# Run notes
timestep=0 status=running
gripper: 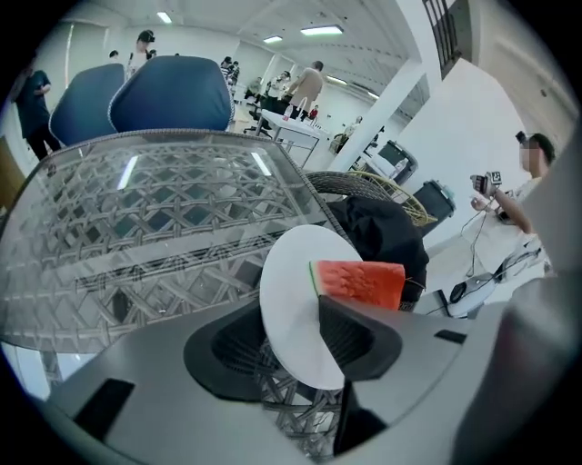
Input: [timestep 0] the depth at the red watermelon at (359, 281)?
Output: The range from the camera to the red watermelon at (359, 281) is 0.10 m.
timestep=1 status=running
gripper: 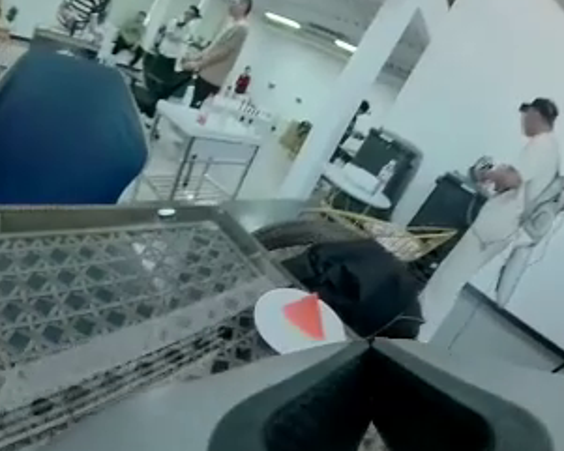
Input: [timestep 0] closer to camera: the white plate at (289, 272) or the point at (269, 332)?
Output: Of the point at (269, 332) and the white plate at (289, 272), the one nearer the lens is the point at (269, 332).
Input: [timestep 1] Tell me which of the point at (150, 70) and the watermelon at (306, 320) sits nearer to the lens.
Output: Measured from the camera, the closer of the point at (150, 70) and the watermelon at (306, 320) is the watermelon at (306, 320).
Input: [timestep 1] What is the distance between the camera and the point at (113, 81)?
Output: In camera coordinates, the point at (113, 81) has a depth of 0.68 m.
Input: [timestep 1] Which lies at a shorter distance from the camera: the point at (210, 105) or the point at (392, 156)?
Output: Of the two, the point at (210, 105) and the point at (392, 156), the one nearest the camera is the point at (210, 105).
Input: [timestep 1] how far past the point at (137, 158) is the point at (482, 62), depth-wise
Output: The range offset of the point at (482, 62) beyond the point at (137, 158) is 1.59 m.
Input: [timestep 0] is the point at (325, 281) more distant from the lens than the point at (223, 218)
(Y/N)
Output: N.
